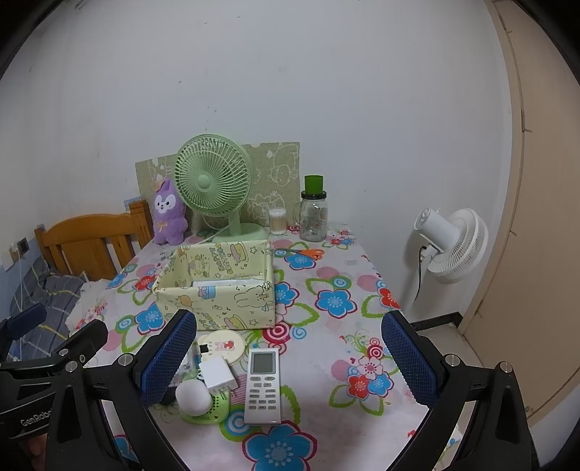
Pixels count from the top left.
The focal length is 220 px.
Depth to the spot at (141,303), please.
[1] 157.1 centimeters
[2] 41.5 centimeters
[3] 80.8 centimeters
[2] 41.5 centimeters
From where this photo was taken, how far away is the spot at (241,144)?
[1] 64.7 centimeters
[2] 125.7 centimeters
[1] 64.7 centimeters
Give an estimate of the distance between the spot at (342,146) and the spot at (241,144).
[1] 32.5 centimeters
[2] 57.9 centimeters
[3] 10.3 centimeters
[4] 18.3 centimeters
[1] 32.5 centimeters
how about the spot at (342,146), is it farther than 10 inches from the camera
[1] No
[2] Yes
[2] Yes
